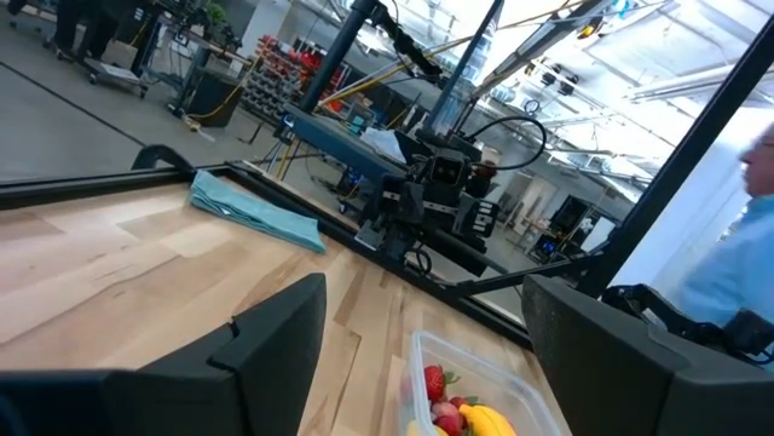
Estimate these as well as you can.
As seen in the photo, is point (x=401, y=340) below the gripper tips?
Yes.
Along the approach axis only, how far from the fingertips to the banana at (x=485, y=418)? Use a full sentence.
The forward offset of the banana at (x=485, y=418) from the gripper's fingertips along the tool axis is 158 mm.
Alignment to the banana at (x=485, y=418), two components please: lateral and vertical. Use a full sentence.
Relative to where the gripper currently aims, the banana at (x=485, y=418) lies 70 mm to the right and 215 mm down.
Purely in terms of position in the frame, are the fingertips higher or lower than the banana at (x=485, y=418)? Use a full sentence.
In the frame, the fingertips appear higher than the banana at (x=485, y=418).
